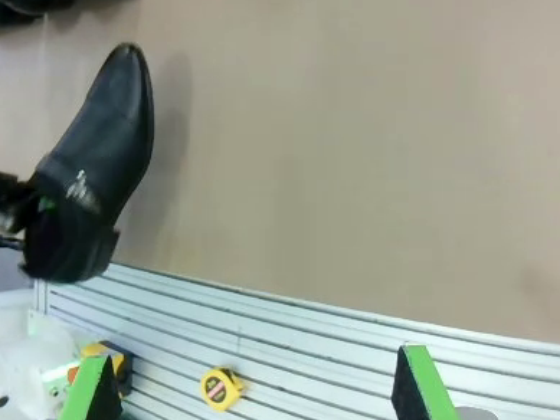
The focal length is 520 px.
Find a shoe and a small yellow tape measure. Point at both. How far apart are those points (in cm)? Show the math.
Shoe: pixel (85, 180), depth ≈ 51.5 cm
Small yellow tape measure: pixel (220, 386), depth ≈ 71.3 cm
Difference across the image ≈ 30.7 cm
Depth difference = 71.3 − 51.5 = 19.8 cm
Distance = √(difference across the image² + depth difference²) = √(30.7² + 19.8²) = 36.5 cm
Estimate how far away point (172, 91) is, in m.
0.592
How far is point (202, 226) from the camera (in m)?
0.571
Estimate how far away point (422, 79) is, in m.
0.423
